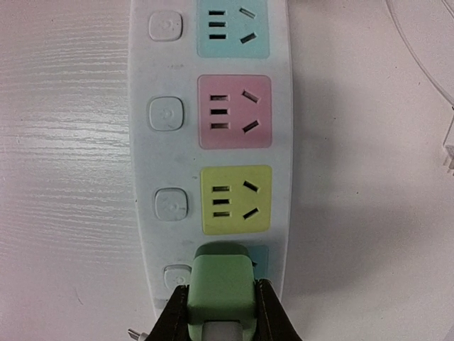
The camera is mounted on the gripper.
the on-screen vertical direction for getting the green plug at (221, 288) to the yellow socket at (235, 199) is up
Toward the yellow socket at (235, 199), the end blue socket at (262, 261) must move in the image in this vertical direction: up.
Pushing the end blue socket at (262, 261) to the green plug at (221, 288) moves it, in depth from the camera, closer
